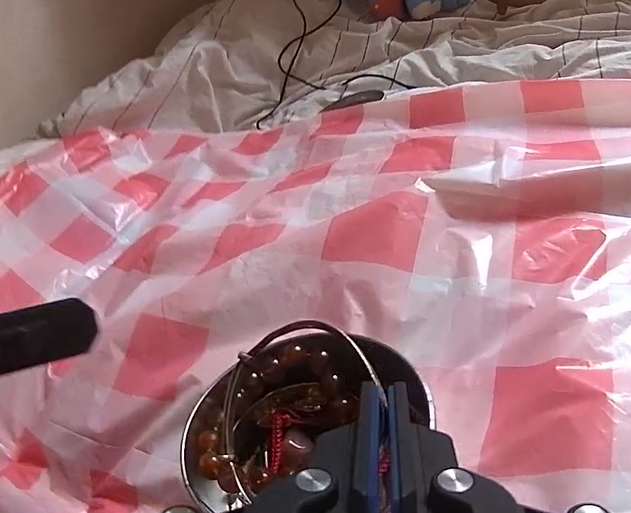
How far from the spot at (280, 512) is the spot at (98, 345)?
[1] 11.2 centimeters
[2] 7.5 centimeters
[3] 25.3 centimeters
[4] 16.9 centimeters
[3] 25.3 centimeters
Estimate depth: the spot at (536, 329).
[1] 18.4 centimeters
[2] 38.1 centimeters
[1] 18.4 centimeters
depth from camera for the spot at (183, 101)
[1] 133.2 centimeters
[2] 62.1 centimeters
[2] 62.1 centimeters
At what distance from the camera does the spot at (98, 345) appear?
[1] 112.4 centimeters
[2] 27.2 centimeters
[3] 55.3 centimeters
[2] 27.2 centimeters
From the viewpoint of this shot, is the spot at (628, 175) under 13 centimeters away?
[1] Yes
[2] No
[2] No
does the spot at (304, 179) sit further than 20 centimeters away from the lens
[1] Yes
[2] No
[1] Yes
